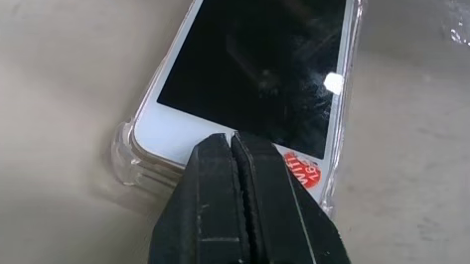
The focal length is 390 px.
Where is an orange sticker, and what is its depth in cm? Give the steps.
Location: (306, 170)
Opposite edges: (289, 152), (317, 183)
Apparent span = sqrt((317 - 289)^2 + (183 - 152)^2) = 42 px
Real span: about 1.1 cm
Depth = focal length * real span / apparent span = 390 * 1.1 / 42 = 10.2 cm
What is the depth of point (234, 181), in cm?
7.3
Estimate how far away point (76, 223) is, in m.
0.10
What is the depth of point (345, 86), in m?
0.12
